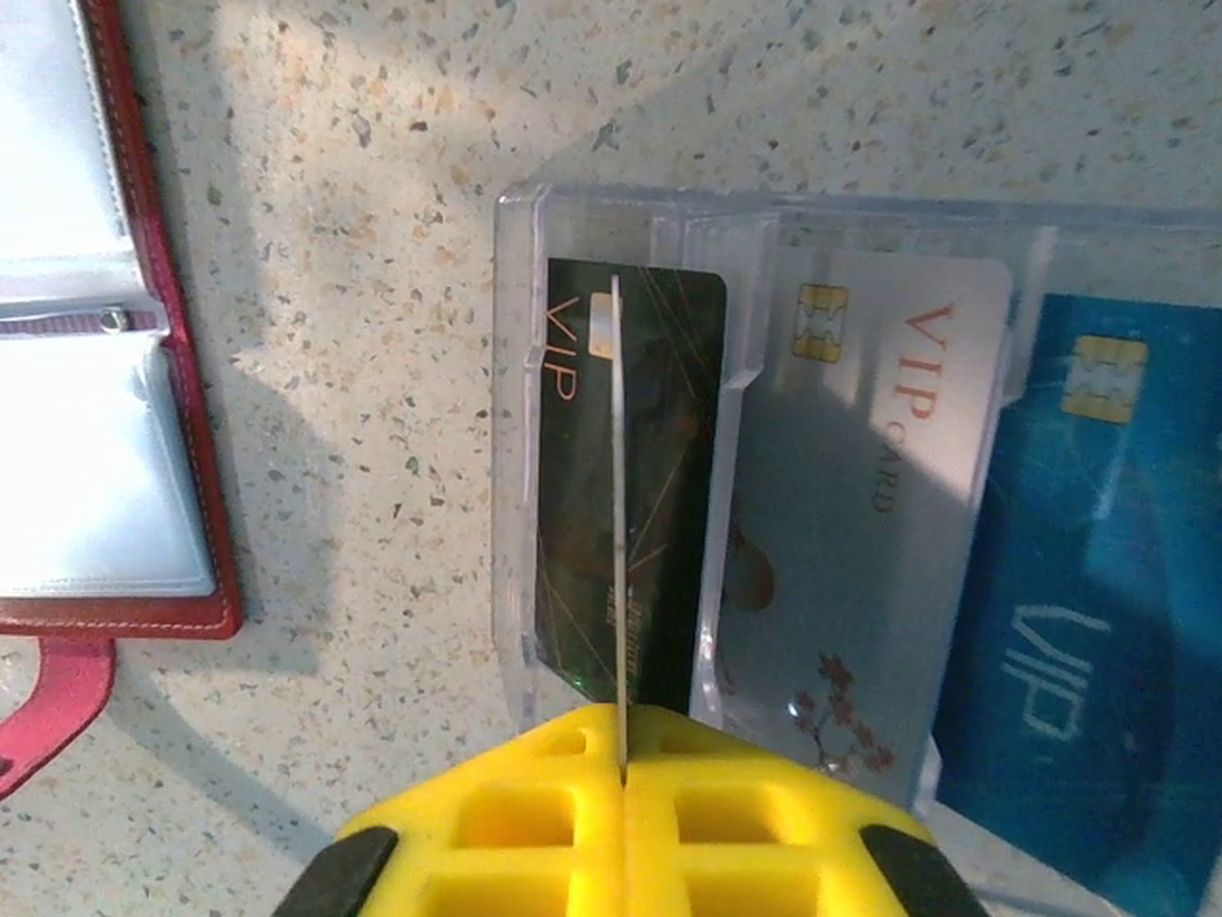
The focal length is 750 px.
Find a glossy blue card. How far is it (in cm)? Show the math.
Pixel: (1079, 715)
Opposite edges: (1078, 297), (1078, 879)
Apparent size = 879 − 297 = 582 px
Actual size ≈ 8.6 cm
Depth = focal length × actual size ÷ apparent size = 750 × 8.6 ÷ 582 = 11.1 cm
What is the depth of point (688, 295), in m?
0.109
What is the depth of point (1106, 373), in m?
0.099
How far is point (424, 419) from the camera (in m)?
0.167
